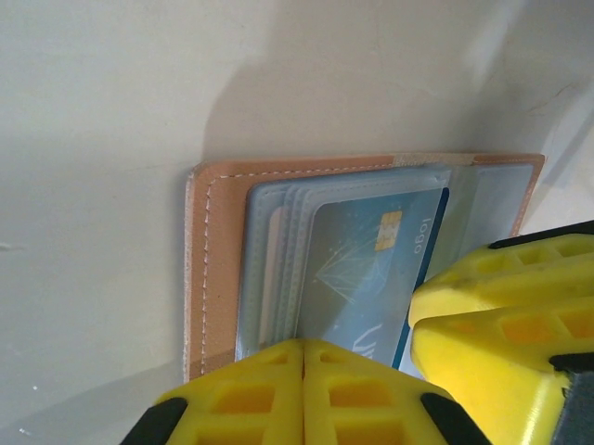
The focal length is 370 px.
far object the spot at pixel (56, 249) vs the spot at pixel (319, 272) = the spot at pixel (319, 272)
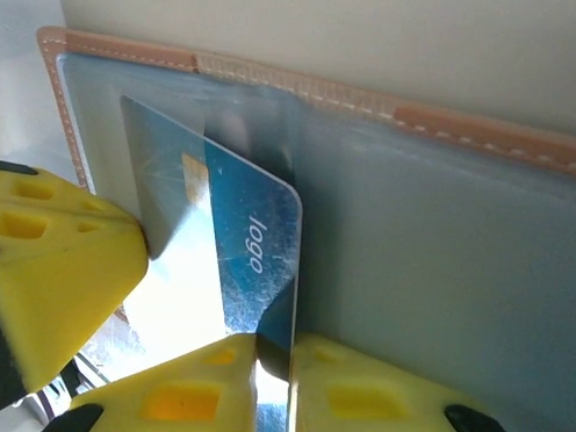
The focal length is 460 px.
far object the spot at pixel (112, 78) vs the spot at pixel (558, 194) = the spot at pixel (112, 78)
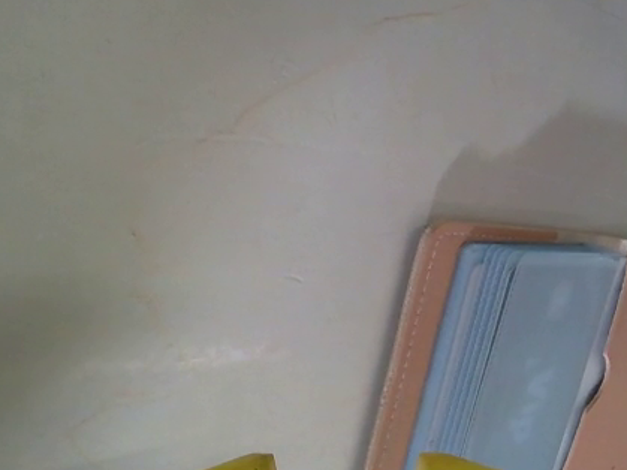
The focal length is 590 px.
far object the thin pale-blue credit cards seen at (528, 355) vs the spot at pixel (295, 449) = the thin pale-blue credit cards seen at (528, 355)
